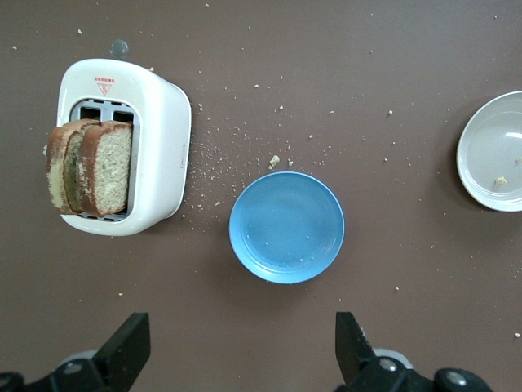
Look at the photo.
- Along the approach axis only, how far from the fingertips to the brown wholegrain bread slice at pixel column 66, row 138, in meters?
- 0.175 meters
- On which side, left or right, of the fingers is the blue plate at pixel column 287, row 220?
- right
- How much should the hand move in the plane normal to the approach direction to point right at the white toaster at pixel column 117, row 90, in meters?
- left by 0.167 meters, up by 0.175 meters
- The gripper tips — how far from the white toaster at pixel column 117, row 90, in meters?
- 0.335 meters
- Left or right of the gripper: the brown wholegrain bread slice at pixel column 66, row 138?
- left
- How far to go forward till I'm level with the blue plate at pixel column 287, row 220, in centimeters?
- 39.5 centimeters
